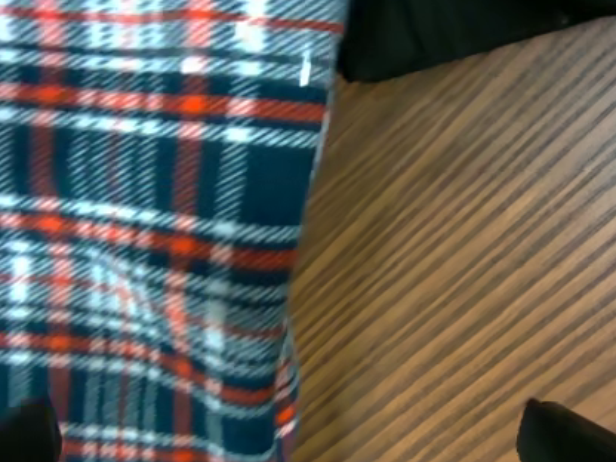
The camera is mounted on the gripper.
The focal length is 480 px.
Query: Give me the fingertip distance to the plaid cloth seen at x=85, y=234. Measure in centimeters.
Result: 7.9
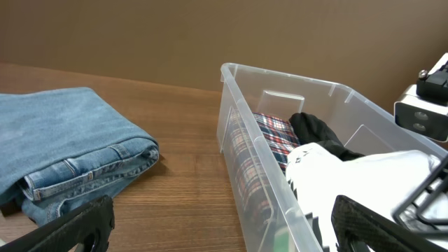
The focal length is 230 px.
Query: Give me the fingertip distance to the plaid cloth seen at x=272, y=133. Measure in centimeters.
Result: 30.3
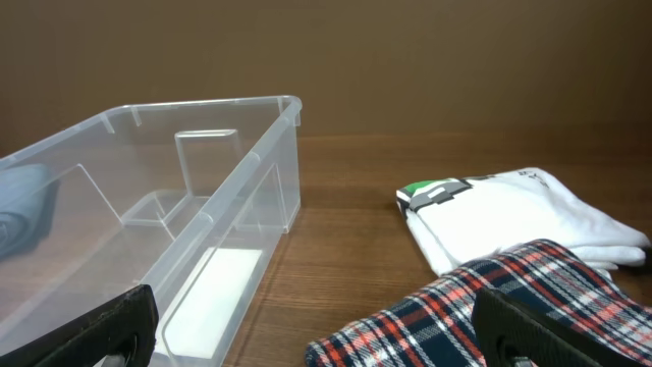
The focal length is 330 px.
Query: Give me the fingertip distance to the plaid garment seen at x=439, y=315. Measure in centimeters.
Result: 14.4
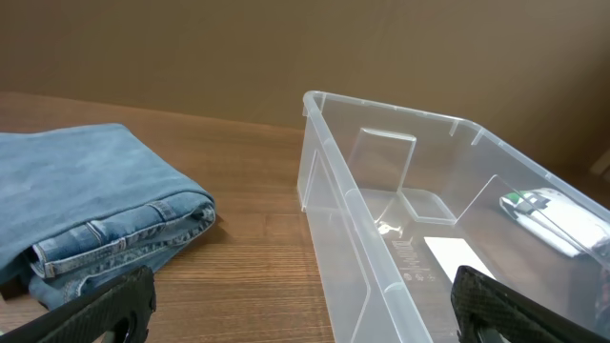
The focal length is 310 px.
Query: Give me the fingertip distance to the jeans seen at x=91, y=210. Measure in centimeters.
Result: 25.2
